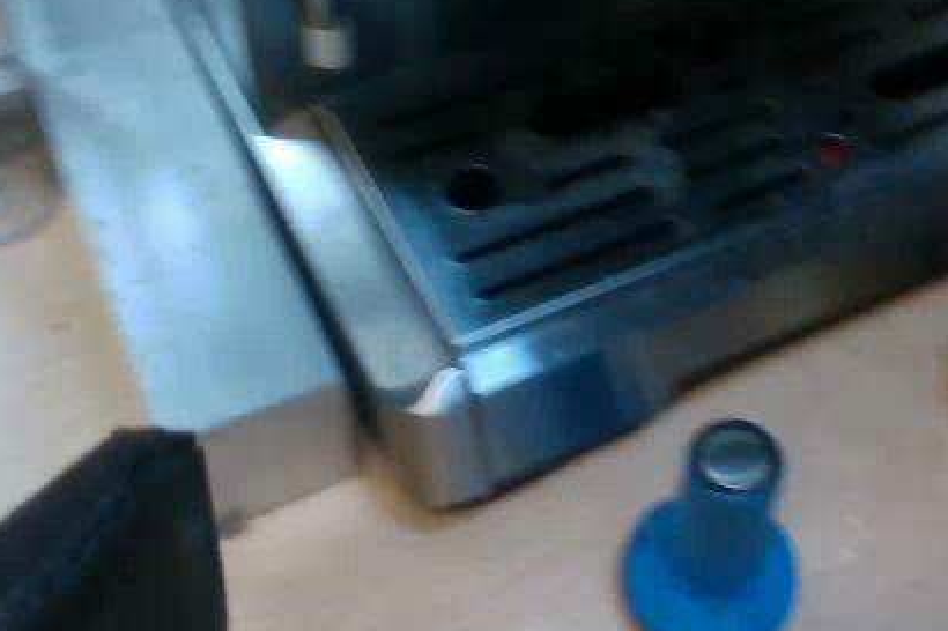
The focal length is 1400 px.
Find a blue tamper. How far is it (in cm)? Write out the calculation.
Location: (706, 562)
Endpoints: (630, 542), (787, 542)
Size in the image = 787 - 630 = 157 px
Physical size ≈ 4.5 cm
Depth = focal length · physical size / size in the image = 1400 · 4.5 / 157 = 40.1 cm
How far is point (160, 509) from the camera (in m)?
0.106
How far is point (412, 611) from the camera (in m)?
0.398
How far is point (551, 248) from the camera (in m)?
0.417
